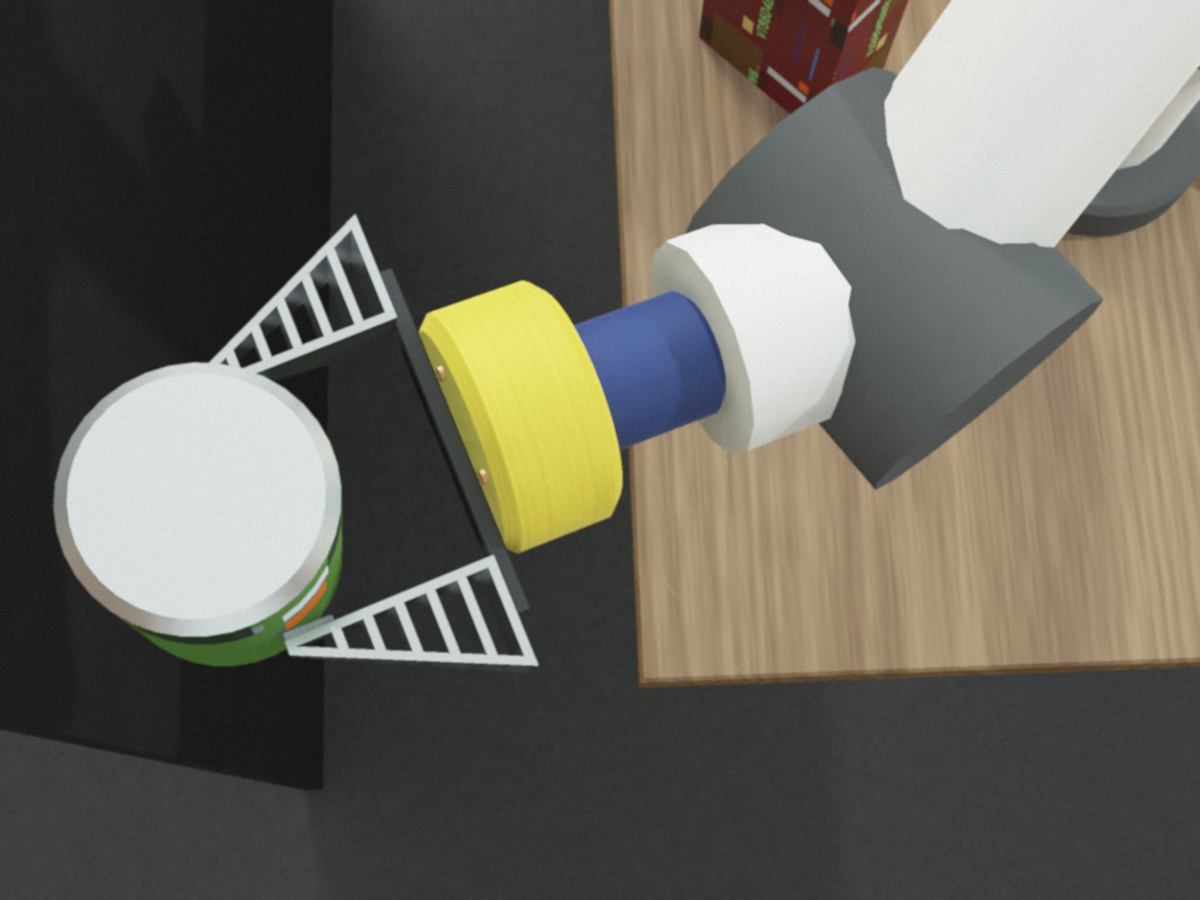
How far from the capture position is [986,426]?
79.9cm

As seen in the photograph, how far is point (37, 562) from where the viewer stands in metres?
0.79

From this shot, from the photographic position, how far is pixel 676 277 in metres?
0.47

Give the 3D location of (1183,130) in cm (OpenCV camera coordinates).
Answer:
(32.5, -17.8, 80.8)

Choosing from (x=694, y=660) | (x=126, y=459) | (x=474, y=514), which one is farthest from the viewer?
(x=694, y=660)

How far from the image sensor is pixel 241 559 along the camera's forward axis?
14.97 inches

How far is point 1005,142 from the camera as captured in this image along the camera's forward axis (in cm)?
43.4

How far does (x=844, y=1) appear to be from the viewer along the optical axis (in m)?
0.72

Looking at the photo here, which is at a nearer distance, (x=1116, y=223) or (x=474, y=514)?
(x=474, y=514)

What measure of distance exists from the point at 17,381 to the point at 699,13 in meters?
0.44

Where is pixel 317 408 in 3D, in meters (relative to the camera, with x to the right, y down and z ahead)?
(-0.318, -0.047, 1.631)

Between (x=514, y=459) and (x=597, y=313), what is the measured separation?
1.32 metres

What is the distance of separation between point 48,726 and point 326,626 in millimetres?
439

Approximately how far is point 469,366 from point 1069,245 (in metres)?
0.52

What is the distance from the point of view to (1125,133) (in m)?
0.44

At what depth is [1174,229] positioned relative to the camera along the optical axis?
0.83 metres

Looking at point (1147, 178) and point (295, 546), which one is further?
point (1147, 178)

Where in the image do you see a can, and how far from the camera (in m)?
(203, 511), 0.381 m
